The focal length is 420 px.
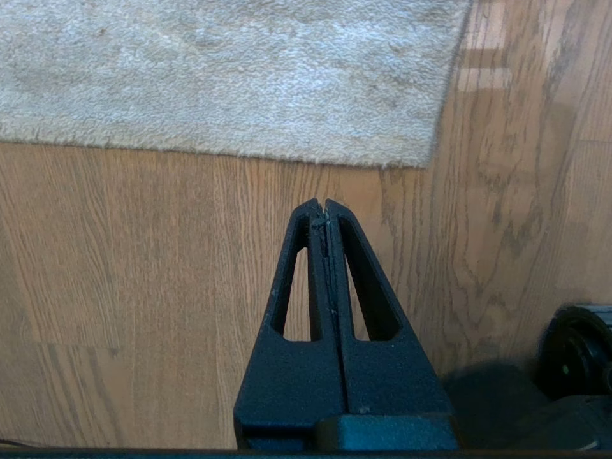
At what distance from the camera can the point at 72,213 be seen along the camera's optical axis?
47.7 cm

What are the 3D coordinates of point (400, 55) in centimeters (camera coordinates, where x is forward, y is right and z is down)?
(39.4, 8.8, -16.5)

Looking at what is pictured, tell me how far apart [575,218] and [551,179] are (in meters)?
0.061

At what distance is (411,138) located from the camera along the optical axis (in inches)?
16.69

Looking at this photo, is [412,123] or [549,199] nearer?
[412,123]

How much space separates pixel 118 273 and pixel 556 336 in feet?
1.798

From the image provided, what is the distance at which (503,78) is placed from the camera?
0.421 metres

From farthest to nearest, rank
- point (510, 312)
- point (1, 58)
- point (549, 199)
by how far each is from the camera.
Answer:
1. point (510, 312)
2. point (549, 199)
3. point (1, 58)

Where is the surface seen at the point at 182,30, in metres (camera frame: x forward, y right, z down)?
(0.389, -0.120, -0.191)

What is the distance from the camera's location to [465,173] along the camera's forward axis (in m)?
0.461

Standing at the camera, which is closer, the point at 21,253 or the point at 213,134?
the point at 213,134

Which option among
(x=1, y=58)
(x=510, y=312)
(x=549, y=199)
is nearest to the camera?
(x=1, y=58)

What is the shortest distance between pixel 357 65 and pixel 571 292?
387 millimetres

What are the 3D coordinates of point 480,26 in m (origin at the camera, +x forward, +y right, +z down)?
(0.401, 0.167, -0.194)

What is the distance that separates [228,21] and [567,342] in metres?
0.504

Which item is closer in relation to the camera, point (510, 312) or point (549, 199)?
point (549, 199)

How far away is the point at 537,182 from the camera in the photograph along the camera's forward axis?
0.464 m

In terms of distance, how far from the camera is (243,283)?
51.4 centimetres

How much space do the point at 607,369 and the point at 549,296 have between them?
11.7cm

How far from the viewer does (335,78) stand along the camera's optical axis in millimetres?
401

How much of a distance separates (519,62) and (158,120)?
0.368 metres

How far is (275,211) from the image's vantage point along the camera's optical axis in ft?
1.565

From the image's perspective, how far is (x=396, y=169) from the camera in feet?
1.506
